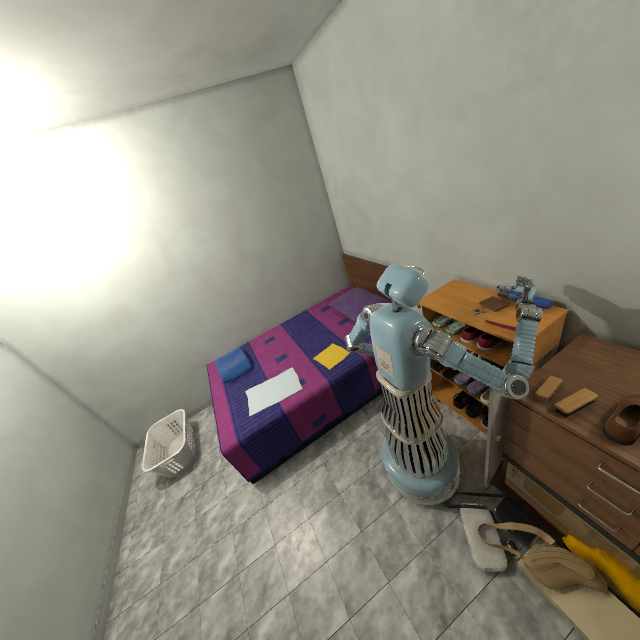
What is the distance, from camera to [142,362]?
2.48 m

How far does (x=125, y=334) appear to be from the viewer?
2.33 meters

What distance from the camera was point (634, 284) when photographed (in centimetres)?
101.5

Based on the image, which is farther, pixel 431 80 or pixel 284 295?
pixel 284 295

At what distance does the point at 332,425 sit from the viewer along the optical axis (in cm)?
221.8

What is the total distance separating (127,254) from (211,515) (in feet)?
7.17

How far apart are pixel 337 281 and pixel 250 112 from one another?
70.85 inches

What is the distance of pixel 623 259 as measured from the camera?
39.65 inches

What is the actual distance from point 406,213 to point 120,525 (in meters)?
3.33

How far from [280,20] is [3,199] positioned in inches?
83.33

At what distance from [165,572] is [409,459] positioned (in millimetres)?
1841

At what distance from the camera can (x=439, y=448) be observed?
4.617 ft

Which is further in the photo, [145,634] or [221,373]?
[221,373]

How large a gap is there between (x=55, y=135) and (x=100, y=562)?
294.2cm

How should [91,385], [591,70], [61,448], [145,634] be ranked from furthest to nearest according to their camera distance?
[91,385], [61,448], [145,634], [591,70]

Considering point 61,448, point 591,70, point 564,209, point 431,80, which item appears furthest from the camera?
point 61,448

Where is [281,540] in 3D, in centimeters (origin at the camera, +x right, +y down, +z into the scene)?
(-25.3, 145.0, 168.3)

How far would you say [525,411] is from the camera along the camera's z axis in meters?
1.09

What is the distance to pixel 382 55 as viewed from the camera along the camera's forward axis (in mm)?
1439

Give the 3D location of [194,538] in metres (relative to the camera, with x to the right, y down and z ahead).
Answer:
(-0.912, 1.587, 1.860)

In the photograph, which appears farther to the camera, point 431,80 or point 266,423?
point 266,423

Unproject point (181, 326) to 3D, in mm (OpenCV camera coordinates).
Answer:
(-1365, 64, 2522)

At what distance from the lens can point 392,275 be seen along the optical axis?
3.398 feet
